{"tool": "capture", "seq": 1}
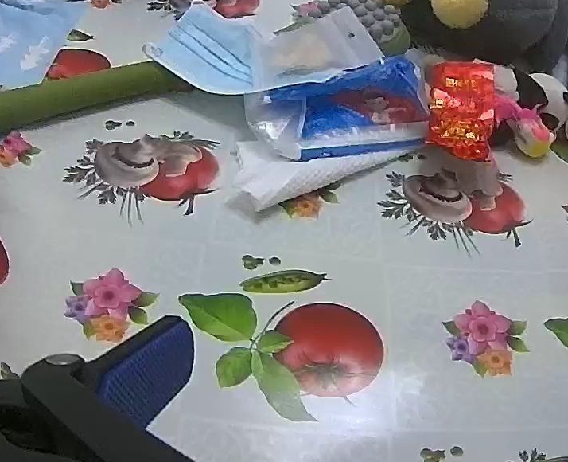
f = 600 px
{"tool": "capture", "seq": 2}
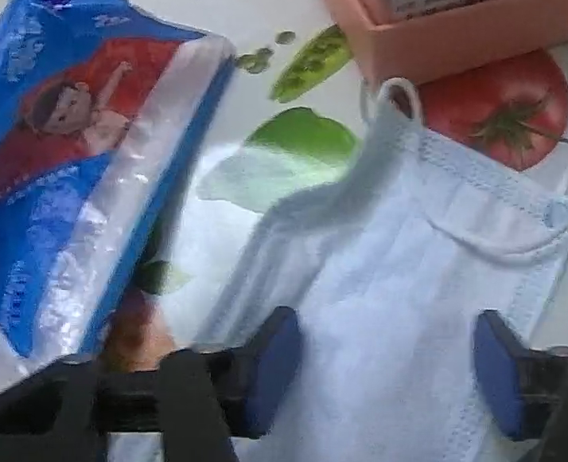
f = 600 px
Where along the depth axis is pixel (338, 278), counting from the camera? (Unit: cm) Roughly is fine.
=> ~17 centimetres
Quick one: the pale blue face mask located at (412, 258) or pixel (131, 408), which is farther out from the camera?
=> the pale blue face mask located at (412, 258)
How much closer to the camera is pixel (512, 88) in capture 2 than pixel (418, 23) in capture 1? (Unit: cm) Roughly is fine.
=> 39 centimetres
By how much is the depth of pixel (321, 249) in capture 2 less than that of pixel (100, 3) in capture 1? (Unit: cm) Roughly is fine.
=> 44 centimetres
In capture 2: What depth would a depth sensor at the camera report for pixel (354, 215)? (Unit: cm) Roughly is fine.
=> ~18 centimetres
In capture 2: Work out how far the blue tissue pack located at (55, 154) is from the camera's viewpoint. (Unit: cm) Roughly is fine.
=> ~17 centimetres
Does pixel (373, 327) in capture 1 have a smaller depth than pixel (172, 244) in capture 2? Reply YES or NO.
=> NO
